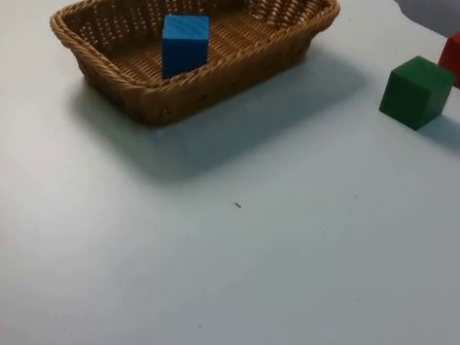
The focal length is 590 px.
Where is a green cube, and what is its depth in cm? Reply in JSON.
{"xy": [417, 92], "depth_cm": 61.8}
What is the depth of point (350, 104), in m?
0.673
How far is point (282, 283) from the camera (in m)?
0.495
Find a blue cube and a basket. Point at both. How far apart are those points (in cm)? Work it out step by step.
Blue cube: pixel (185, 43), depth ≈ 63.6 cm
Basket: pixel (162, 98), depth ≈ 57.9 cm
Offset across the image ≈ 7.5 cm
Depth offset = 63.6 − 57.9 = 5.7 cm
Distance = √(offset across the image² + depth offset²) = √(7.5² + 5.7²) = 9.4 cm
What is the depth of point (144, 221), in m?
0.540
